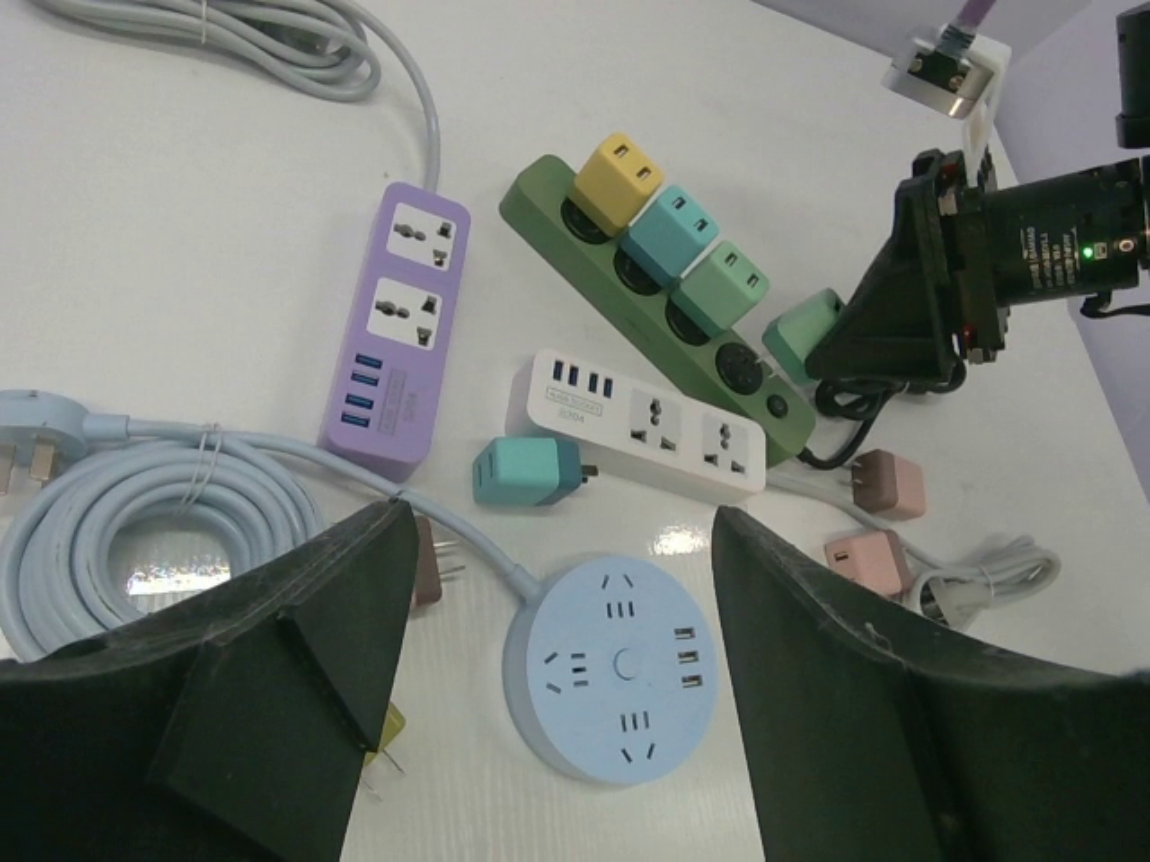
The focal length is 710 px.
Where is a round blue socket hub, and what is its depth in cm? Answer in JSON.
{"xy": [608, 654], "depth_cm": 34.1}
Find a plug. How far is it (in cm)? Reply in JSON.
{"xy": [521, 471], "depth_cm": 34.2}
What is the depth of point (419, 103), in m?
0.442
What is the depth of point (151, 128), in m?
0.357
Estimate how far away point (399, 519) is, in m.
0.137
